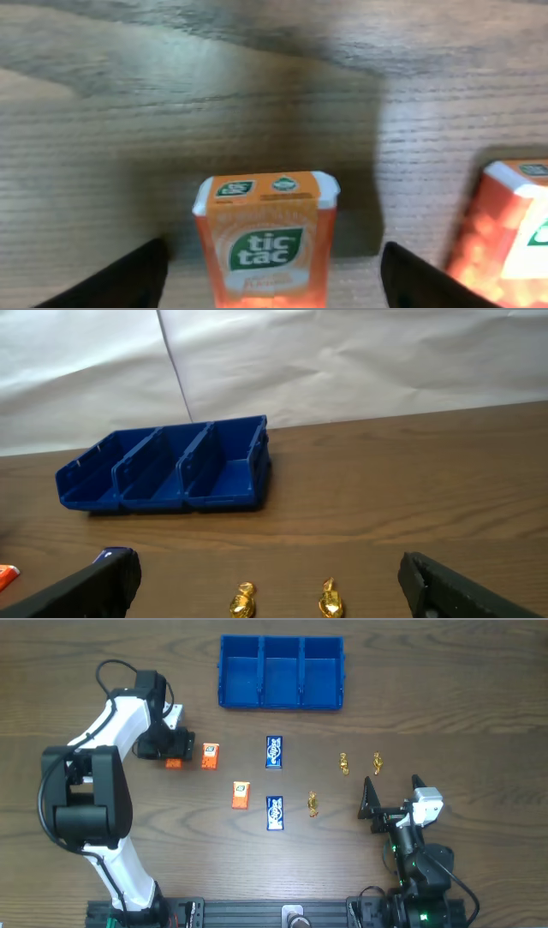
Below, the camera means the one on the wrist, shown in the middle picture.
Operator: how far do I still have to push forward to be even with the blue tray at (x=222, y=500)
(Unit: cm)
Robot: 22.8 cm
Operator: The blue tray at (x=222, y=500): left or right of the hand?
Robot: left
